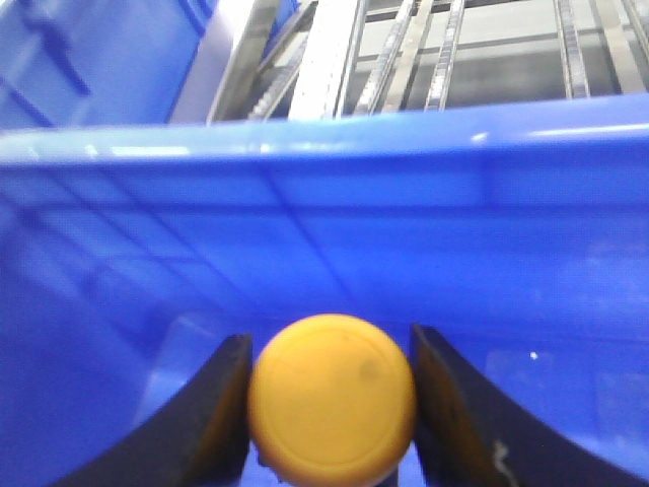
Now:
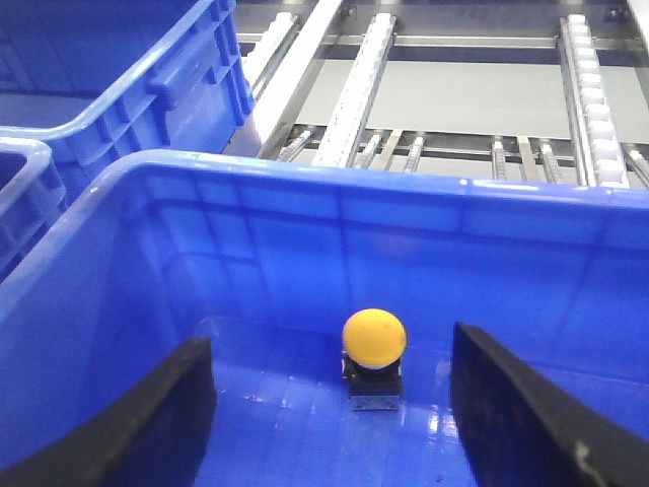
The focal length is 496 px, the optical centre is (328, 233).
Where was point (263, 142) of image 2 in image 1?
[231, 54]
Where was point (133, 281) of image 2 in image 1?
[34, 321]
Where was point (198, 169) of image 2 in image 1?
[50, 165]
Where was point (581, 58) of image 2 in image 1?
out of view
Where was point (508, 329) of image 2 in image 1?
[589, 312]
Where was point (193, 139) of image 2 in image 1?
[133, 76]
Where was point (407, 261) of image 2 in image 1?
[409, 247]
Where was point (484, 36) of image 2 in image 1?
out of view
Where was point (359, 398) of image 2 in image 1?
hidden
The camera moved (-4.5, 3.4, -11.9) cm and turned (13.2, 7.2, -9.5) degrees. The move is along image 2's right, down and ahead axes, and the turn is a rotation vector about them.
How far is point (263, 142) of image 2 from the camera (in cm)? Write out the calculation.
Same point in image 1: (231, 54)
Lens distortion: small
With the camera's turn undone = (231, 54) rotated by (-13.2, -7.2, 9.5) degrees = (193, 154)
Shift in x = 193 - 263 = -70 px
Pixels from centre = 193 - 328 = -135 px
Depth = (focal length · move right - pixels from centre · move ahead) / shift = (496 · (-4.5) - (-135) · (-11.9)) / (-70) = (-2232 - 1606.5) / (-70) = -3838.5 / (-70) = 54.8 cm
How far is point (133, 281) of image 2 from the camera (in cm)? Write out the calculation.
Same point in image 1: (34, 321)
Lens distortion: small
With the camera's turn undone = (34, 321) rotated by (-13.2, -7.2, 9.5) degrees = (-103, 395)
Shift in x = -103 - 133 = -236 px
Pixels from centre = -103 - 328 = -431 px
Depth = (focal length · move right - pixels from centre · move ahead) / shift = (496 · (-4.5) - (-431) · (-11.9)) / (-236) = (-2232 - 5128.9) / (-236) = -7360.9 / (-236) = 31.2 cm
